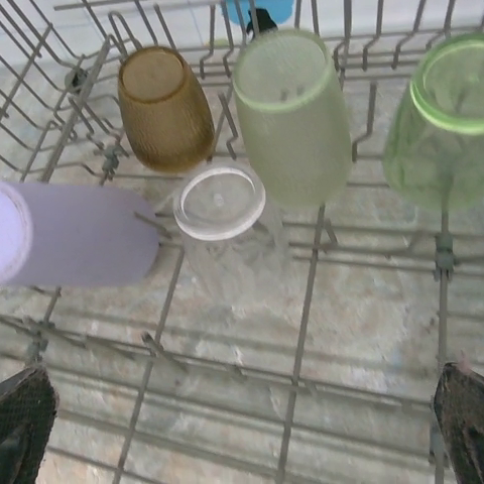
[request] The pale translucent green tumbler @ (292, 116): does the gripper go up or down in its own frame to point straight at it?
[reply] up
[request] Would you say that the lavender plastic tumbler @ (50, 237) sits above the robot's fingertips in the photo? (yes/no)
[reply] yes
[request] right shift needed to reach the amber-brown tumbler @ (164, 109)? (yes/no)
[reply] no
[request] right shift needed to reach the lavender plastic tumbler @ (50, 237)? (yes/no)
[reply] no
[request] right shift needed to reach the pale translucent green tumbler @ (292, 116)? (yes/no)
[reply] yes
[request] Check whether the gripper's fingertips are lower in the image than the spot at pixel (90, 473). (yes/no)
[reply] no
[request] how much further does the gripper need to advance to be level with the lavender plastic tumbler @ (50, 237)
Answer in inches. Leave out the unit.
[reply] 5.3
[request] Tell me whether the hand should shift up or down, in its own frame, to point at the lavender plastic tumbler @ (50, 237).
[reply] down
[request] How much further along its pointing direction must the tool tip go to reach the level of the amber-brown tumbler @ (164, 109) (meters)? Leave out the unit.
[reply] 0.215
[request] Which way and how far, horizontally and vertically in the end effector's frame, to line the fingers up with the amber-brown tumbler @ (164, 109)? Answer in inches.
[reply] 2.1 to the left, 1.4 up
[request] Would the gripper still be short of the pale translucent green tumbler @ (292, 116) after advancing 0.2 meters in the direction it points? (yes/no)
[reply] no
